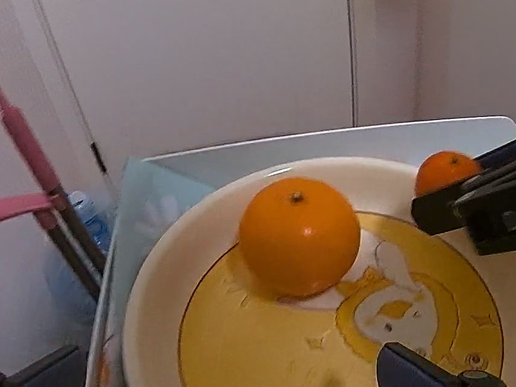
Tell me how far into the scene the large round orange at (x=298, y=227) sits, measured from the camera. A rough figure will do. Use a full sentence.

The image puts the large round orange at (x=298, y=227) at a depth of 21 centimetres.

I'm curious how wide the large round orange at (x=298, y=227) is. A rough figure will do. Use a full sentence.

The physical width of the large round orange at (x=298, y=227) comes out to 6 centimetres.

